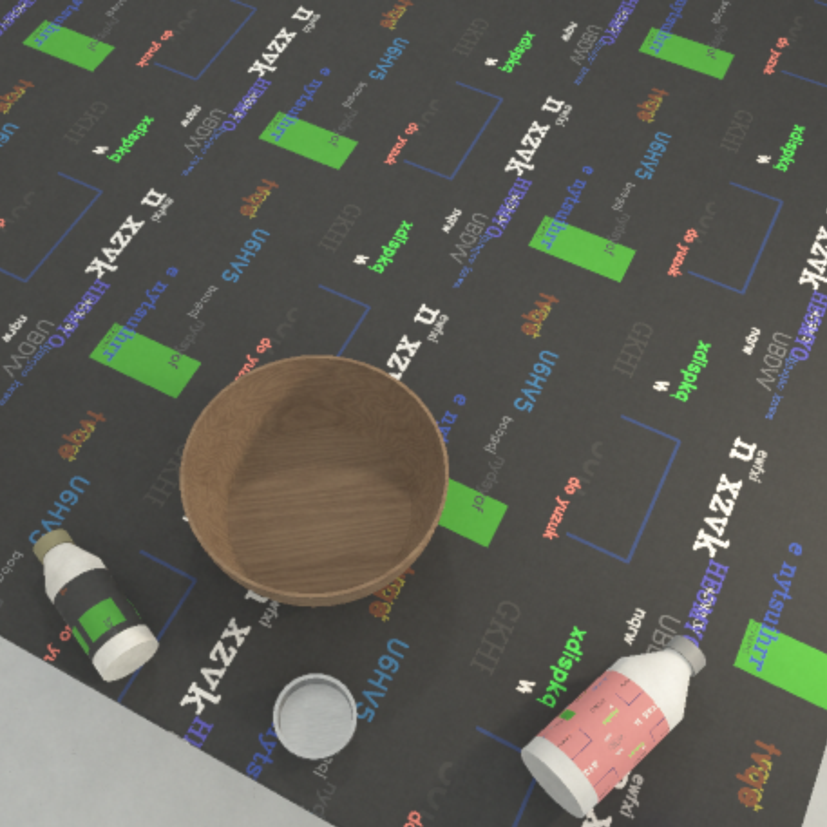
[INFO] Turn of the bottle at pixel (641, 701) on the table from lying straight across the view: 42°
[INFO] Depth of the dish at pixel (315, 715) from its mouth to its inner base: 17 millimetres
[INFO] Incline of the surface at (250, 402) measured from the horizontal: 77°
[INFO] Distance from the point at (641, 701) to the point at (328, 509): 291 millimetres
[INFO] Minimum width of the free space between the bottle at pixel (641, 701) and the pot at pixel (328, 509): 155 millimetres
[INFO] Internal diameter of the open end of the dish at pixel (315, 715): 57 millimetres
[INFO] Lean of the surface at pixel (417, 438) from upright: 16°
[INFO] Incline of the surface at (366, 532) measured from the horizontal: 0°
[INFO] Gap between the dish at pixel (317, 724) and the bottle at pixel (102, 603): 105 millimetres
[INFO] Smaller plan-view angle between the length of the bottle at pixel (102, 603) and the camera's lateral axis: 50°
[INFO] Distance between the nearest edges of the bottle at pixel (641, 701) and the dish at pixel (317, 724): 123 millimetres
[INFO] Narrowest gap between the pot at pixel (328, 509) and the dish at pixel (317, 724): 51 millimetres
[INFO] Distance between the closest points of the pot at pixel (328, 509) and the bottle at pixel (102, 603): 74 millimetres
